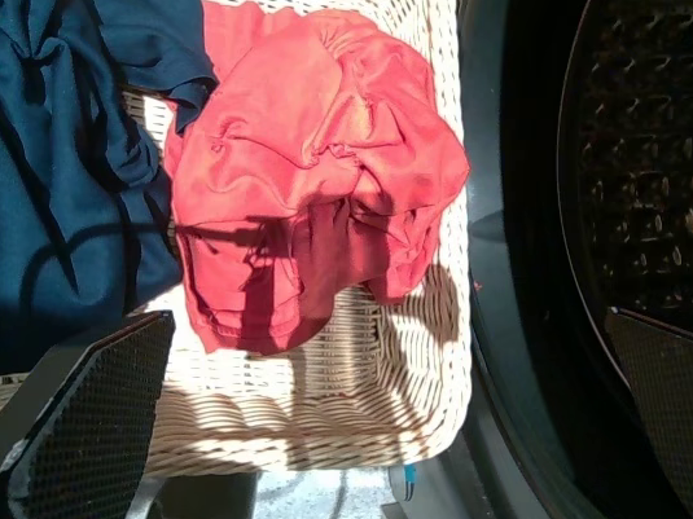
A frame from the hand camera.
Going straight from the coral-red garment seen at <311, 174> to the surface at <175, 190> covers 3 in.
The coral-red garment seen at <311, 174> lies at roughly 10 in from the camera.
In this image, the depth of the surface at <219, 317> is roughly 11 in.
From the lens, the surface at <387, 91> is about 10 in away.
Measured from the camera, the surface at <400, 291> is 11 in away.
Measured from the camera, the closer of the surface at <267, 216> and the surface at <0, 427> is the surface at <0, 427>.
The depth of the surface at <354, 250> is 11 in.
Relative to the camera, the surface at <175, 190> sits at a depth of 11 in.
